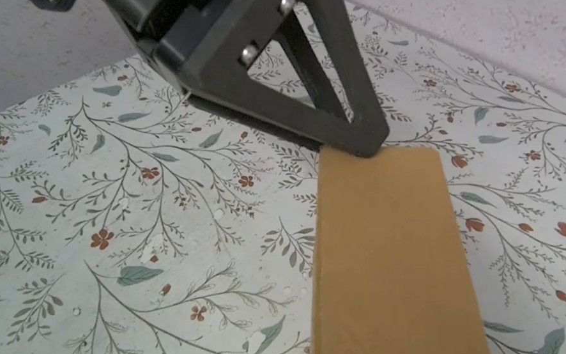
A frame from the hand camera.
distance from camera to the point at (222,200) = 38.1 centimeters
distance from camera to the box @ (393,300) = 13.3 centimeters
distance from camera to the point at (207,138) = 44.0 centimeters
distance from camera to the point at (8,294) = 32.6 centimeters
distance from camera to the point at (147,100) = 49.0 centimeters
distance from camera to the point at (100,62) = 61.3 centimeters
